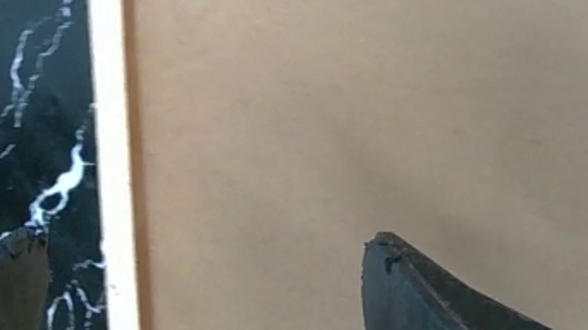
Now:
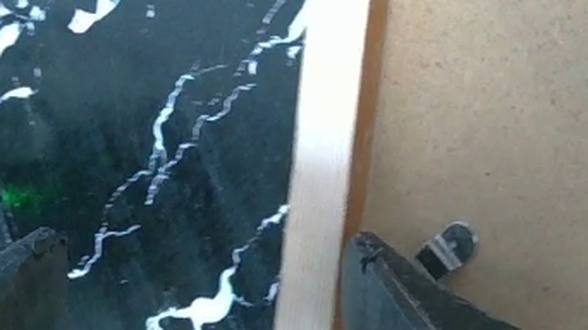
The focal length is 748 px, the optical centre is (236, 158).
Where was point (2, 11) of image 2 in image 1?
out of view
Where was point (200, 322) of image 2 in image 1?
[65, 191]
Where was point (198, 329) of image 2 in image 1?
[65, 196]
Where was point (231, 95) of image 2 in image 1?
[56, 34]
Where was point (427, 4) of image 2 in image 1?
out of view
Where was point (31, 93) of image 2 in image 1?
out of view
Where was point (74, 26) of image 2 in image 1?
out of view
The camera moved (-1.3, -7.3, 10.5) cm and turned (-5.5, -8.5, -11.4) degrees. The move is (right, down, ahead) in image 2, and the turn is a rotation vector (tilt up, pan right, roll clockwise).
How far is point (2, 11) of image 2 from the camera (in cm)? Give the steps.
Match in image 1: out of view, so can't triangulate
Depth: about 28.4 cm
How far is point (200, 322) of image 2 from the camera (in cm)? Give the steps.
Match in image 1: (65, 191)
Lens distortion: small
Without the rotation = (65, 191) rotated by (5.5, 8.5, 11.4) degrees = (182, 97)
Parallax in y = 97 - 322 = -225 px
Pixels from centre = 97 - 158 = -61 px
Depth = (focal length * move down - pixels from centre * move ahead) / parallax = (748 * (-7.3) - (-61) * 10.5) / (-225) = (-5460.4 - (-640.5)) / (-225) = -4819.9 / (-225) = 21.4 cm
